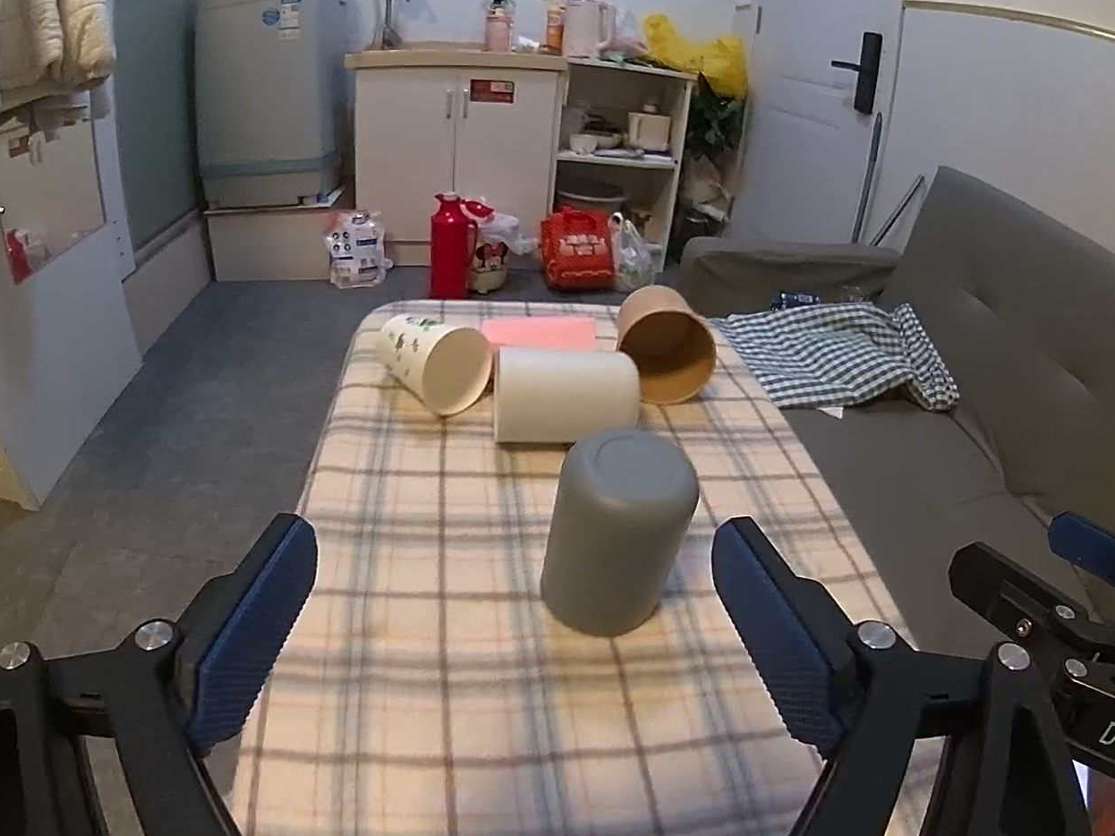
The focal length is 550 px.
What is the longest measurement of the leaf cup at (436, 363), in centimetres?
9.8 cm.

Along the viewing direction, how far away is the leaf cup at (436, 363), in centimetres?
41.0 cm.

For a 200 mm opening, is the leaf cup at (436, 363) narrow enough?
Yes.

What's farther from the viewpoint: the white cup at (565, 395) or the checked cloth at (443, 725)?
The white cup.

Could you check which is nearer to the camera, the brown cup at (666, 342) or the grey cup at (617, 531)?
The grey cup.

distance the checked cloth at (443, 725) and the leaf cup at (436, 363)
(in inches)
10.1 in.

